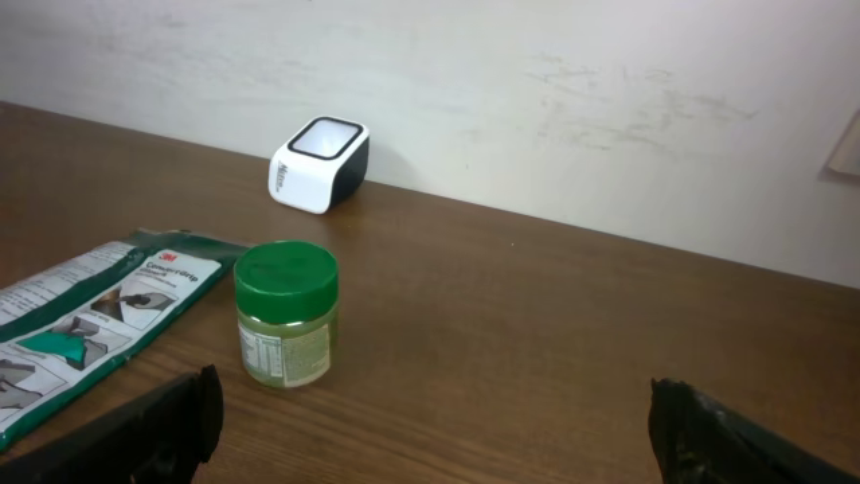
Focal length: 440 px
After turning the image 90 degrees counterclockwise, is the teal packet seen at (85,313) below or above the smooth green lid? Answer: below
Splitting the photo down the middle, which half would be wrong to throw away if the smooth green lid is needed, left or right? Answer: left
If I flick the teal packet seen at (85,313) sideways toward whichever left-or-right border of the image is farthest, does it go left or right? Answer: right
